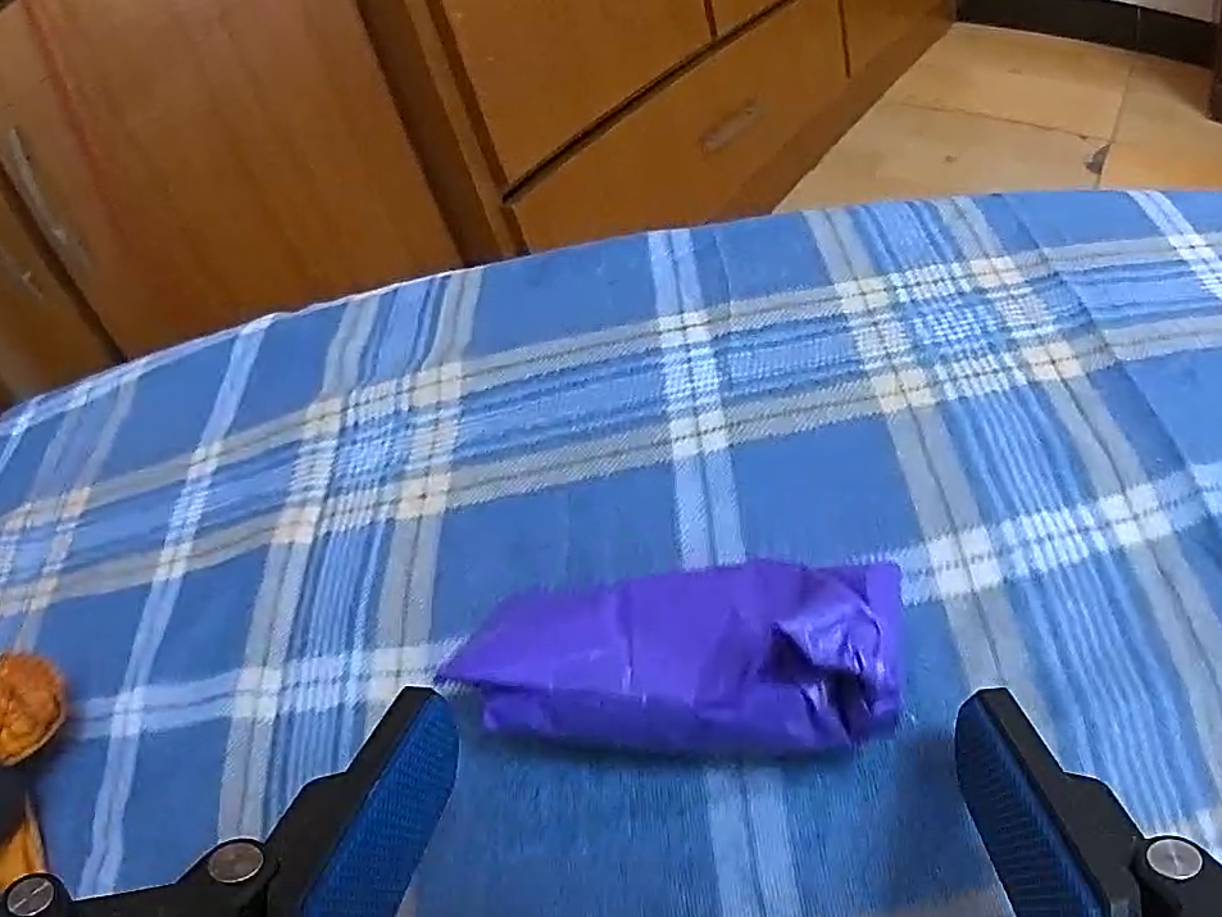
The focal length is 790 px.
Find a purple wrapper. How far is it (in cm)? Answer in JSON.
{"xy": [763, 656], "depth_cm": 11.5}
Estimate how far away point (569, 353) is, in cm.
20.3
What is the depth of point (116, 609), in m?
0.174
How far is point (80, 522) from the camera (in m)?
0.201
